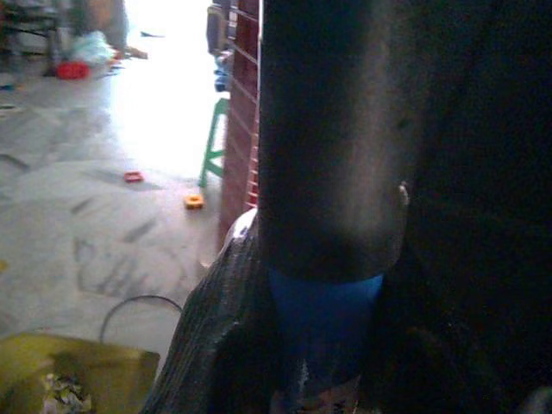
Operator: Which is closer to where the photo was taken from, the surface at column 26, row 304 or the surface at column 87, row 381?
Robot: The surface at column 87, row 381 is the nearer one.
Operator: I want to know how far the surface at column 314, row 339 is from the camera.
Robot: I'd say 61 millimetres.
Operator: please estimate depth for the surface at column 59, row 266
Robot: 1089 millimetres from the camera.
